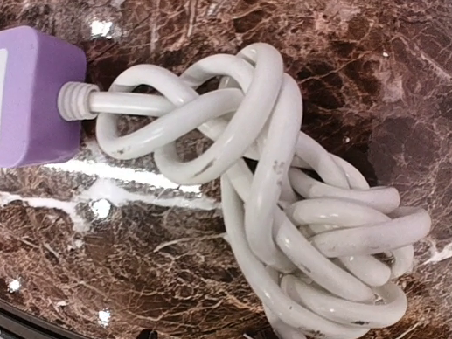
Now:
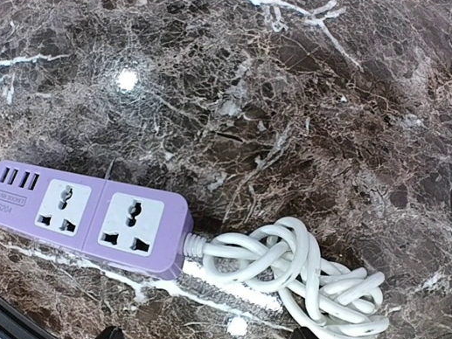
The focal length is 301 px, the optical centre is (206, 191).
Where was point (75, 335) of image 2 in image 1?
[38, 302]
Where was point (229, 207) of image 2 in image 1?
[154, 20]
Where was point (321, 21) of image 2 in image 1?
out of view
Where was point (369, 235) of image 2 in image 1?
[421, 12]
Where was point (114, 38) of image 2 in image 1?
out of view
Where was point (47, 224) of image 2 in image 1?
out of view
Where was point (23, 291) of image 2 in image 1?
out of view
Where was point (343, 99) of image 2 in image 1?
out of view
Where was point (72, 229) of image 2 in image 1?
out of view
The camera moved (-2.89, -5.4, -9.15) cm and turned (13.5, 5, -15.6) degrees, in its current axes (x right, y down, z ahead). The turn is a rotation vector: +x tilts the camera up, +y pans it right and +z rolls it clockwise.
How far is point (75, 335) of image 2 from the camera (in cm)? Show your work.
Match in image 1: (38, 302)
Lens distortion: too large to triangulate
Depth ≈ 23.3 cm
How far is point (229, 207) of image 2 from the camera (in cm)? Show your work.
Match in image 1: (154, 20)
Lens distortion: too large to triangulate
Depth ≈ 20.0 cm
